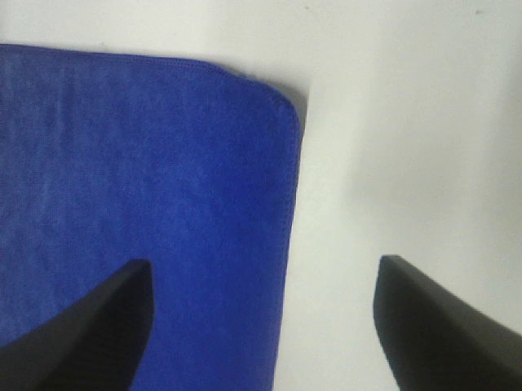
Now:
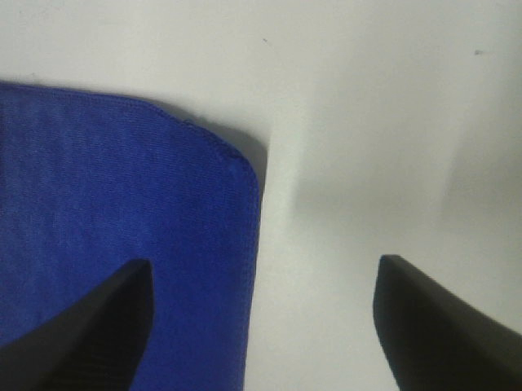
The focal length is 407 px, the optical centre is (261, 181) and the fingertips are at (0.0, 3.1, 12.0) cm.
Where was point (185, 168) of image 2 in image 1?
[237, 118]
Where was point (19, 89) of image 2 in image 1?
[89, 56]
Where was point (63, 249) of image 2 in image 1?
[126, 194]
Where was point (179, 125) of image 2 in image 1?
[232, 81]
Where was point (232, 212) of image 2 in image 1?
[276, 152]
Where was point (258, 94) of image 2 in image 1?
[301, 52]
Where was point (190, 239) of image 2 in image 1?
[240, 177]
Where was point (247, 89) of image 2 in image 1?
[292, 48]
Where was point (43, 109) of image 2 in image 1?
[111, 73]
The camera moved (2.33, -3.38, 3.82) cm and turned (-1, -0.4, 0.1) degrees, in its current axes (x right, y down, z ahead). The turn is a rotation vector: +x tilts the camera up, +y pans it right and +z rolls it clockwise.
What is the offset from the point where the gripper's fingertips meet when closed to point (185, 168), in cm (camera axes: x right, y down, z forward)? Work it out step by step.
Match in image 1: (237, 118)
Lens distortion: small
Without the rotation = (237, 118) rotated by (1, 0.4, -0.1) degrees = (240, 111)
Disparity in y = 111 - 168 = -57 px
Pixels from centre = 111 - 181 = -70 px
Depth = (focal length * move down - pixels from centre * move ahead) / disparity = (407 * (-3.38) - (-70) * 3.82) / (-57) = (-1375.66 - (-267.4)) / (-57) = -1108.26 / (-57) = 19.4 cm
Right of the camera = (x - centre x) * depth / focal length = (185 - 261) * 19.4 / 407 = -3.6 cm
Down from the camera = (y - centre y) * depth / focal length = (168 - 181) * 19.4 / 407 = -0.6 cm
From the fingertips = (right, down, depth) - fingertips = (-3.6, -0.6, 19.4) - (0.0, 3.1, 12.0) = (-3.6, -3.7, 7.4) cm
Would the fingertips close on that exact spot? no
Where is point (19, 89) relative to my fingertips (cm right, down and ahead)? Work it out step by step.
Match in image 1: (89, 56)
Lens distortion: small
Without the rotation = (89, 56) rotated by (1, 0.4, -0.1) degrees = (91, 49)
Disparity in x = 91 - 19 = 72 px
Pixels from centre = 91 - 261 = -170 px
Depth = (focal length * move right - pixels from centre * move ahead) / disparity = (407 * 2.33 - (-170) * 3.82) / 72 = (948.31 - (-649.4)) / 72 = 1597.71 / 72 = 22.2 cm
Right of the camera: about -13.0 cm
Down from the camera: about -5.0 cm
From the fingertips = (right, down, depth) - fingertips = (-13.0, -5.0, 22.2) - (0.0, 3.1, 12.0) = (-13.0, -8.1, 10.2) cm
Would the fingertips close on that exact spot? no
